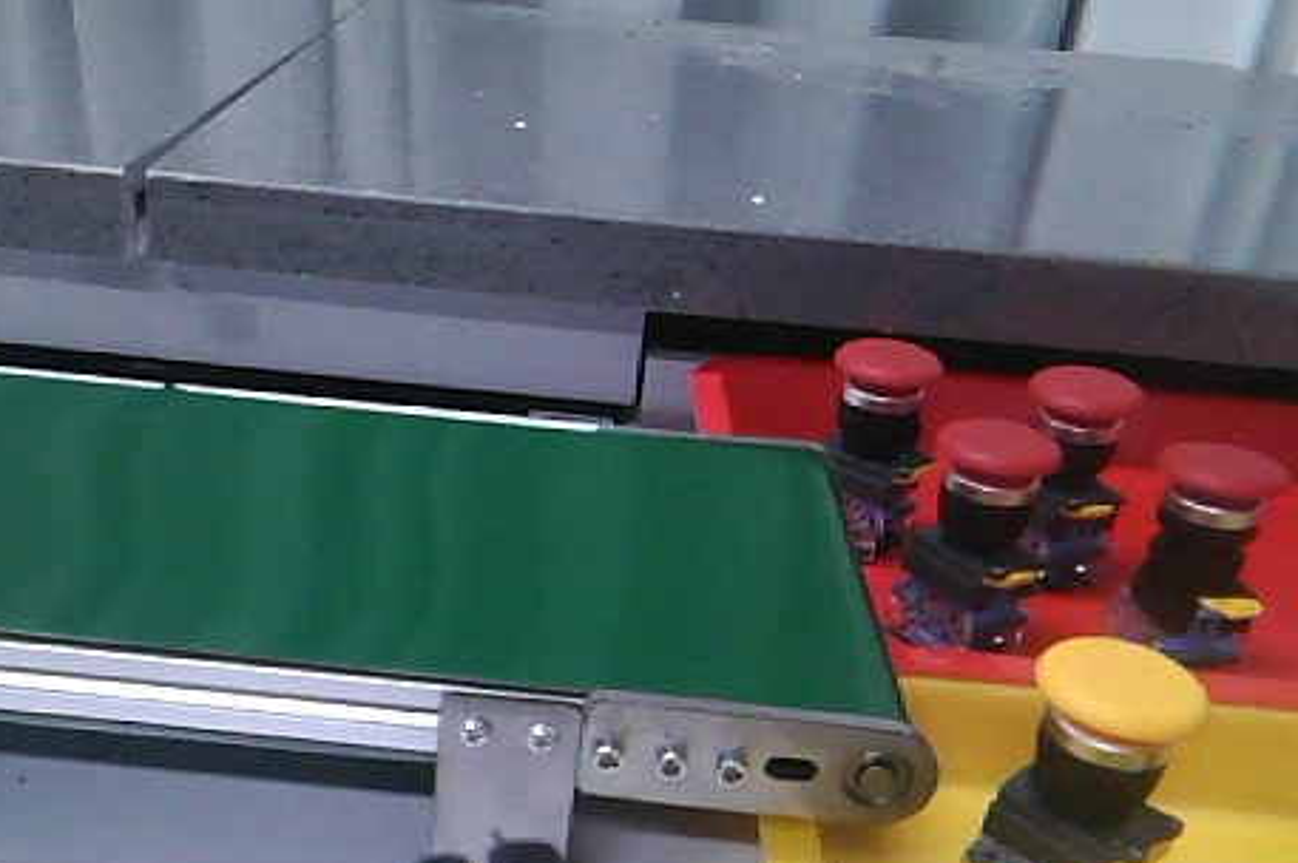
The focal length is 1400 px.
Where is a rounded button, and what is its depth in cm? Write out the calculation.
Location: (998, 452)
Endpoints: (941, 451), (1060, 451)
Size in pixels = 1060 - 941 = 119 px
True size ~ 3.6 cm
Distance from the camera = focal length * true size / size in pixels = 1400 * 3.6 / 119 = 42.4 cm
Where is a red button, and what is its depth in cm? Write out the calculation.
Location: (890, 367)
Endpoints: (839, 367), (941, 367)
Size in pixels = 941 - 839 = 102 px
True size ~ 3.6 cm
Distance from the camera = focal length * true size / size in pixels = 1400 * 3.6 / 102 = 49.4 cm
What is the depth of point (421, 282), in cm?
60.5
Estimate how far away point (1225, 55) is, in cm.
109.7
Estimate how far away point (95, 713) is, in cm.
33.4
